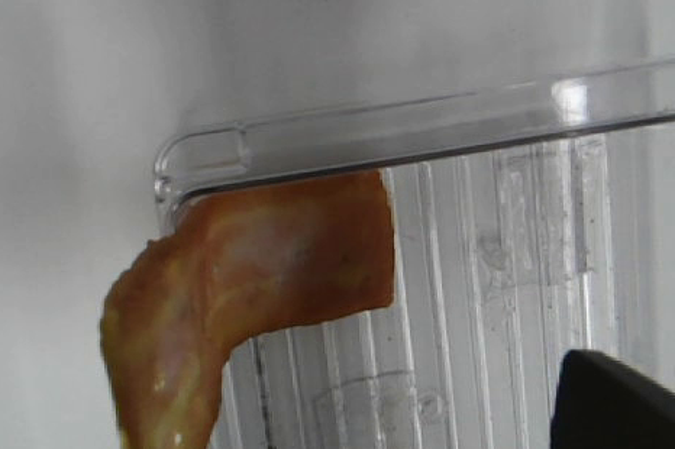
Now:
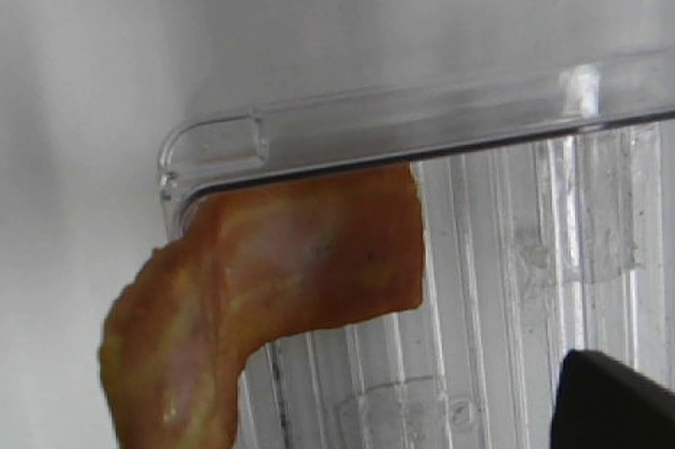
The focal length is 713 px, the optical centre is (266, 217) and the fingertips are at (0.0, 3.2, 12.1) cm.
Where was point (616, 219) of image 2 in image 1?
[569, 226]
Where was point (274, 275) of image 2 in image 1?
[257, 275]
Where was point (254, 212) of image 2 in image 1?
[239, 216]
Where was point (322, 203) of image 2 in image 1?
[301, 210]
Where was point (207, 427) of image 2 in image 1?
[193, 402]
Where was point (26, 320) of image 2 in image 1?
[30, 317]
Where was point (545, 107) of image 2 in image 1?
[507, 120]
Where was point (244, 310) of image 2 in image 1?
[229, 306]
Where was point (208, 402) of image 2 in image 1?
[194, 380]
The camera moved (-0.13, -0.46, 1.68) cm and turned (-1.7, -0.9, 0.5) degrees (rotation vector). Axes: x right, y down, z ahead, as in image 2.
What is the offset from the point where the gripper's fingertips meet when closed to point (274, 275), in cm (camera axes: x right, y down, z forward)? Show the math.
In image 1: (257, 275)
Lens distortion: small
Without the rotation = (257, 275) rotated by (1.7, 0.9, -0.5) degrees = (269, 254)
Shift in y = 254 - 275 = -21 px
Pixels from centre = 254 - 217 = 37 px
Depth = (focal length · move down - pixels from centre · move ahead) / shift = (713 · (-0.46) - 37 · 1.68) / (-21) = (-327.98 - 62.16) / (-21) = -390.14 / (-21) = 18.6 cm
Right of the camera = (x - centre x) · depth / focal length = (274 - 266) · 18.6 / 713 = 0.2 cm
Down from the camera = (y - centre y) · depth / focal length = (275 - 217) · 18.6 / 713 = 1.5 cm
From the fingertips = (right, down, depth) - fingertips = (0.2, 1.5, 18.6) - (0.0, 3.2, 12.1) = (0.2, -1.7, 6.5) cm
Is that point where the fingertips would close? no
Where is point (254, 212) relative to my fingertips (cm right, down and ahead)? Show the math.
In image 1: (239, 216)
Lens distortion: small
Without the rotation = (239, 216) rotated by (1.7, 0.9, -0.5) degrees = (250, 195)
Shift in y = 195 - 212 = -17 px
Pixels from centre = 195 - 217 = -22 px
Depth = (focal length · move down - pixels from centre · move ahead) / shift = (713 · (-0.46) - (-22) · 1.68) / (-17) = (-327.98 - (-36.96)) / (-17) = -291.02 / (-17) = 17.1 cm
Right of the camera = (x - centre x) · depth / focal length = (254 - 266) · 17.1 / 713 = -0.3 cm
Down from the camera = (y - centre y) · depth / focal length = (212 - 217) · 17.1 / 713 = -0.1 cm
From the fingertips = (right, down, depth) - fingertips = (-0.3, -0.1, 17.1) - (0.0, 3.2, 12.1) = (-0.3, -3.3, 5.0) cm
Is that point where the fingertips would close? no
